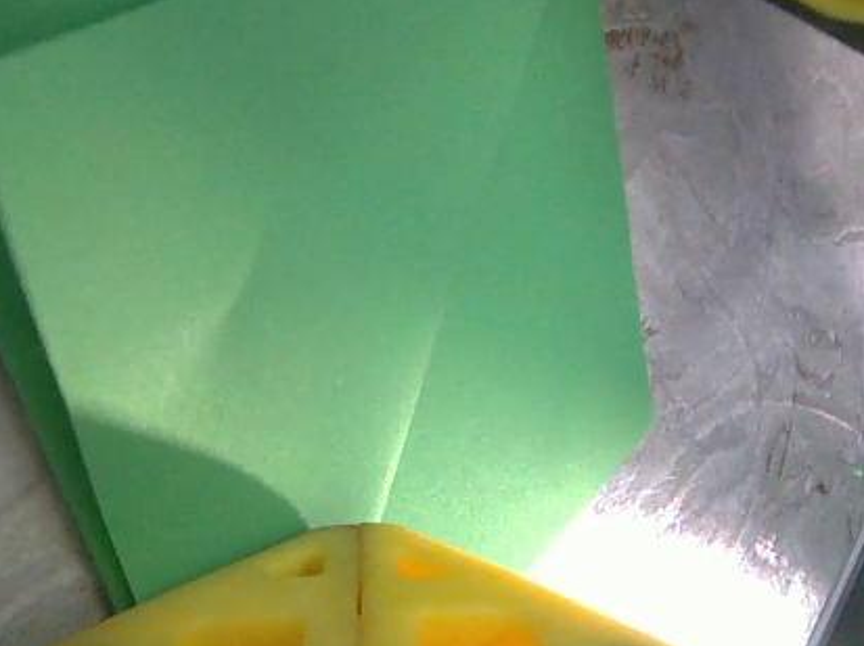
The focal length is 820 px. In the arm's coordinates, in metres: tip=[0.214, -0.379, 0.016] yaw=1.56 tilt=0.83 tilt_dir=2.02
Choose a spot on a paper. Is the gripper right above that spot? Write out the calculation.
Paper: at (310, 195)
Where the gripper would land: (330, 562)
Gap right in the image ≈ -0.006 m
Gap up in the image ≈ 0.042 m
Image right, in the arm's axes = (cos(yaw), sin(yaw)) = (cos(1.56), sin(1.56)) = (0.011, 1.000)
Image up, in the arm's axes = (-sin(yaw), cos(yaw)) = (-1.000, 0.011)
Move = gap right × image right + gap up × image up = -0.006 × (0.011, 1.000) + 0.042 × (-1.000, 0.011) = (-0.042, -0.006) m
Goal = tip + move = (0.214, -0.379) + (-0.042, -0.006) = (0.172, -0.385) m
Length of the move = √((-0.042)² + (-0.006)²) = 0.042 m
Lined up (within 0.02 m)? 0.042 ≥ 0.02, so no
